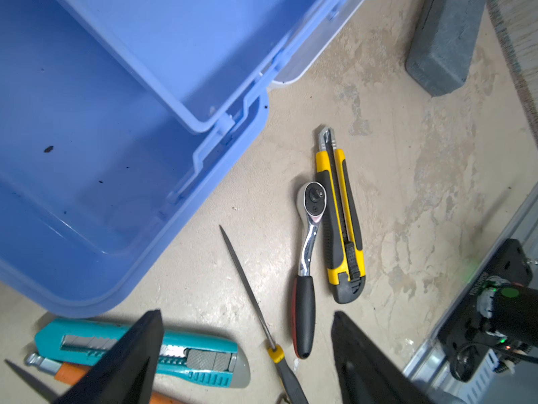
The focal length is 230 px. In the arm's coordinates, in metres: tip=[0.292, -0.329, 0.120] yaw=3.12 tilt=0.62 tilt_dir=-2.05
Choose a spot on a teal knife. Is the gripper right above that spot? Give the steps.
Teal knife: pixel (203, 350)
Going straight down, the gripper lands at: (205, 269)
Error right in the picture: about -0.002 m
Error up in the picture: about -0.057 m
Picture right, in the arm's axes = (cos(yaw), sin(yaw)) = (cos(3.12), sin(3.12)) = (-1.000, 0.022)
Picture up, in the arm's axes = (-sin(yaw), cos(yaw)) = (-0.022, -1.000)
Move = error right * picture right + error up * picture up = -0.002 * (-1.000, 0.022) + (-0.057) * (-0.022, -1.000) = (0.003, 0.057) m
Goal = tip + move = (0.292, -0.329) + (0.003, 0.057) = (0.295, -0.272) m
Length of the move = sqrt(0.003^2 + 0.057^2) = 0.057 m
Lined up (within 0.02 m)? 0.057 >= 0.02, so no
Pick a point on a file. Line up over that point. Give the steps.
File: pixel (244, 283)
Going straight down, the gripper lands at: (205, 269)
Error right in the picture: about 0.035 m
Error up in the picture: about -0.013 m
Picture right, in the arm's axes = (cos(yaw), sin(yaw)) = (cos(3.12), sin(3.12)) = (-1.000, 0.022)
Picture up, in the arm's axes = (-sin(yaw), cos(yaw)) = (-0.022, -1.000)
Move = error right * picture right + error up * picture up = 0.035 * (-1.000, 0.022) + (-0.013) * (-0.022, -1.000) = (-0.035, 0.014) m
Goal = tip + move = (0.292, -0.329) + (-0.035, 0.014) = (0.257, -0.315) m
Length of the move = sqrt((-0.035)^2 + 0.014^2) = 0.038 m
Lined up before the move (within 0.02 m)? 0.038 >= 0.02, so no
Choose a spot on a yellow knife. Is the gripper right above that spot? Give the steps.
Yellow knife: pixel (340, 224)
Going straight down, the gripper lands at: (205, 269)
Error right in the picture: about 0.134 m
Error up in the picture: about 0.035 m
Picture right, in the arm's axes = (cos(yaw), sin(yaw)) = (cos(3.12), sin(3.12)) = (-1.000, 0.022)
Picture up, in the arm's axes = (-sin(yaw), cos(yaw)) = (-0.022, -1.000)
Move = error right * picture right + error up * picture up = 0.134 * (-1.000, 0.022) + 0.035 * (-0.022, -1.000) = (-0.135, -0.032) m
Goal = tip + move = (0.292, -0.329) + (-0.135, -0.032) = (0.157, -0.361) m
Length of the move = sqrt((-0.135)^2 + (-0.032)^2) = 0.139 m
Lined up (within 0.02 m)? 0.139 >= 0.02, so no
